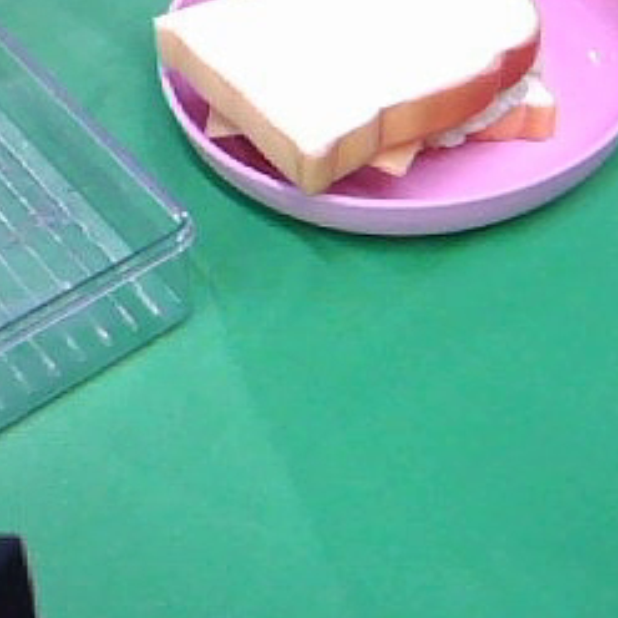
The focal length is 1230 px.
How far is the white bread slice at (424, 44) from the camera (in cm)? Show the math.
True size ≈ 13.6 cm
Opposite edges: (220, 108), (537, 10)
Size in the image = √((537 − 220)² + (108 − 10)²) = 332 px
Distance = focal length × true size / size in the image = 1230 × 13.6 / 332 = 50.4 cm
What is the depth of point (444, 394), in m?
0.44
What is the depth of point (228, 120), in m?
0.49
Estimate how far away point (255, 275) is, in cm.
47.7
